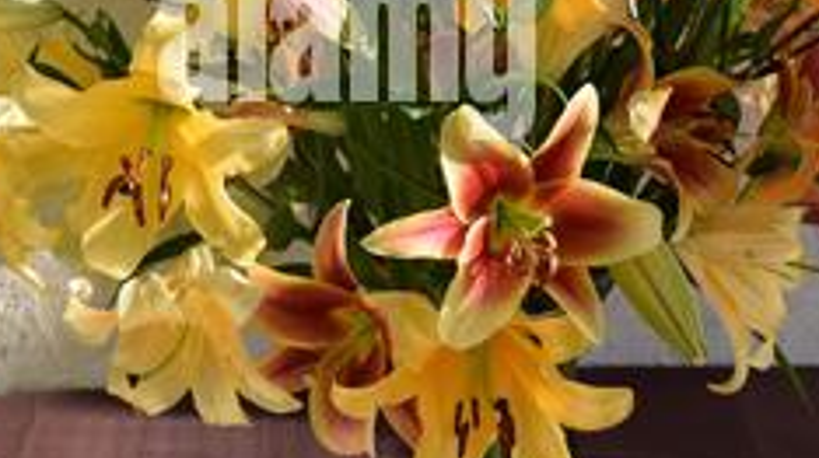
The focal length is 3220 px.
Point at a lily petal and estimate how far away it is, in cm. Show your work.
Pixel: (600, 225)
Edge pixels: (544, 208), (663, 239)
Size in pixels = √((663 − 544)² + (239 − 208)²) = 123 px
Physical size ≈ 6.3 cm
Depth = focal length × physical size / size in pixels = 3220 × 6.3 / 123 = 164.9 cm
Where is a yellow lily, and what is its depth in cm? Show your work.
Pixel: (484, 396)
Edge pixels: (337, 386), (628, 414)
Size in pixels = √((628 − 337)² + (414 − 386)²) = 292 px
Physical size ≈ 15.3 cm
Depth = focal length × physical size / size in pixels = 3220 × 15.3 / 292 = 168.7 cm
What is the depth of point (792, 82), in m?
1.71
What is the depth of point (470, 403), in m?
1.69
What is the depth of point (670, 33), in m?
1.77
